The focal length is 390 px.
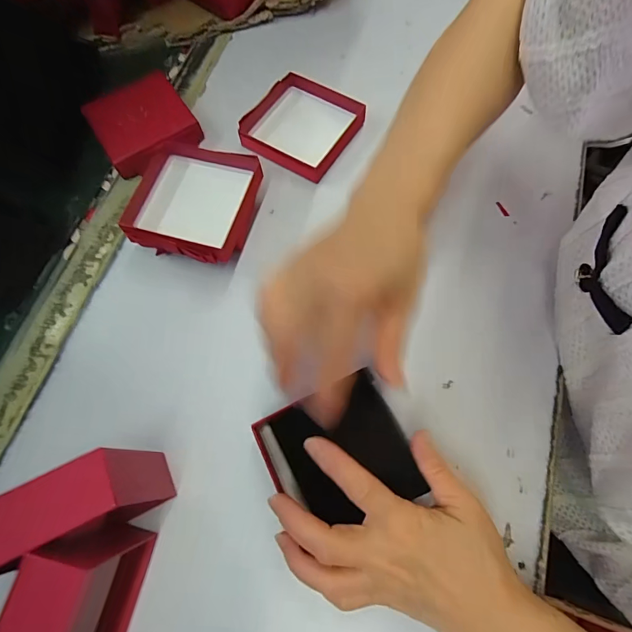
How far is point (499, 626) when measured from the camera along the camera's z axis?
8.02 inches

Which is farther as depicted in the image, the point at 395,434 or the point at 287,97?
the point at 287,97

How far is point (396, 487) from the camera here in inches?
9.25

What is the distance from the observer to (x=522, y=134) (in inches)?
13.93

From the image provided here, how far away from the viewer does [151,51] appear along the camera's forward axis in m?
0.450

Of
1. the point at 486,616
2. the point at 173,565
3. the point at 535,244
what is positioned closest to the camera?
the point at 486,616

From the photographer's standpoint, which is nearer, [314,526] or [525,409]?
[314,526]

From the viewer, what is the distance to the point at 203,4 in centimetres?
45.4

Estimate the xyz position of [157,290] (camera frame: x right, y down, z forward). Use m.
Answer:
(-0.138, -0.022, 0.337)

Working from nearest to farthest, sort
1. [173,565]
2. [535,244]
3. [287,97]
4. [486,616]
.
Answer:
1. [486,616]
2. [173,565]
3. [535,244]
4. [287,97]

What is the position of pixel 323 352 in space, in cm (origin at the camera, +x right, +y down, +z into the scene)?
(0.4, 2.0, 20.9)

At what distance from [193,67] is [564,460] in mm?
544

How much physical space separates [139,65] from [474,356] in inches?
18.90

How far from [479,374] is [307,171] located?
0.775 ft

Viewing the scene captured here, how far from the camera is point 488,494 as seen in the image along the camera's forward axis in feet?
0.896

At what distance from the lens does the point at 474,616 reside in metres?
0.208

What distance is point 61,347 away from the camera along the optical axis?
1.059ft

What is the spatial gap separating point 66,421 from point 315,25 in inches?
19.16

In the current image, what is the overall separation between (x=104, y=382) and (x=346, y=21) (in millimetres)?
466

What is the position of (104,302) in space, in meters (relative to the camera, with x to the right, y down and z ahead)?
(-0.182, -0.011, 0.333)

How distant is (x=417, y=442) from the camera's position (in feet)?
0.794

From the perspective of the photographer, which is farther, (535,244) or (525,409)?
(535,244)

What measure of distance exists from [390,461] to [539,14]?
270mm
